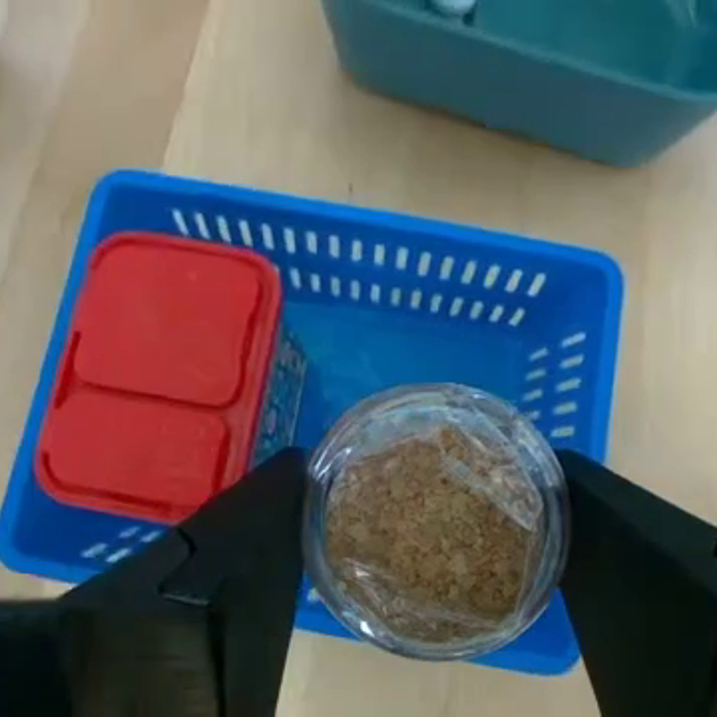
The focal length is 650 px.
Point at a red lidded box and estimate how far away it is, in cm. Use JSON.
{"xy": [154, 375], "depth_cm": 14.5}
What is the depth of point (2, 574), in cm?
21.8
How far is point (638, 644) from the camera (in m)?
0.074
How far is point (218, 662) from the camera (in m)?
0.061
